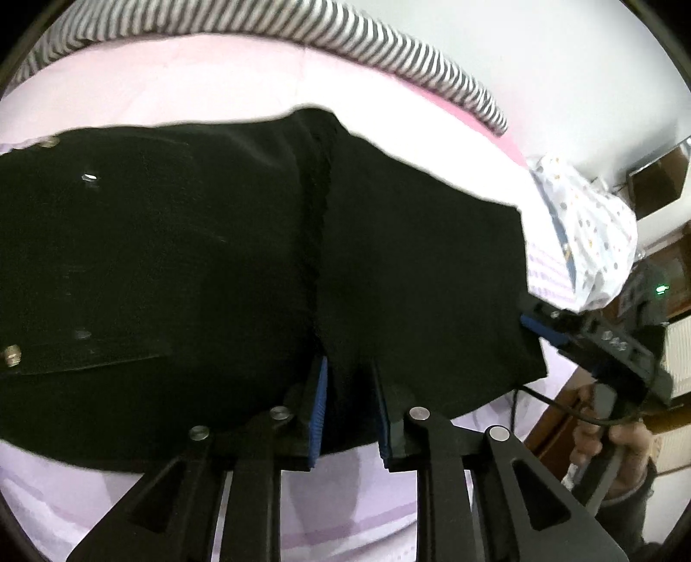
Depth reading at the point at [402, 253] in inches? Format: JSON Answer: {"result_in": 7.0}
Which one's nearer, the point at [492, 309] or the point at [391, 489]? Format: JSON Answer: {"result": "point at [391, 489]"}
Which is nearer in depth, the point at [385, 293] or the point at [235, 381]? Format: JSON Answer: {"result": "point at [235, 381]"}
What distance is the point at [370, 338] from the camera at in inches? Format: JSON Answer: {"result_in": 5.9}
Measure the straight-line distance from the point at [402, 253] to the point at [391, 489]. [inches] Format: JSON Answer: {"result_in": 6.1}
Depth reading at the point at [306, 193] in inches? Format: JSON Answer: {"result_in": 5.9}
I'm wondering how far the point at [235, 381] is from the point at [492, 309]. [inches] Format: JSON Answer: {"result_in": 8.4}
